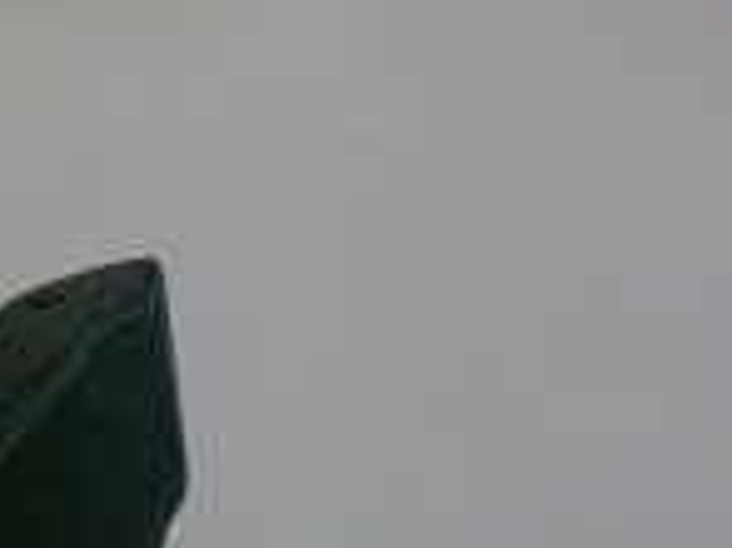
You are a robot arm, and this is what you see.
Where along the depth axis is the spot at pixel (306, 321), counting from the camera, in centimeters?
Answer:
21.7 centimeters.
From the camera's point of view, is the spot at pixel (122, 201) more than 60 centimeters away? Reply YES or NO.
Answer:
NO.
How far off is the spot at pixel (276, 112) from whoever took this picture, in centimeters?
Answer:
27.9 centimeters.
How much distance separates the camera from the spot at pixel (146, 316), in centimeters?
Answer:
8.9 centimeters.
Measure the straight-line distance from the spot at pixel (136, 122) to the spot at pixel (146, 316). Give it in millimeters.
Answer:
182 millimeters.
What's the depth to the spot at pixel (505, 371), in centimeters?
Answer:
21.4 centimeters.
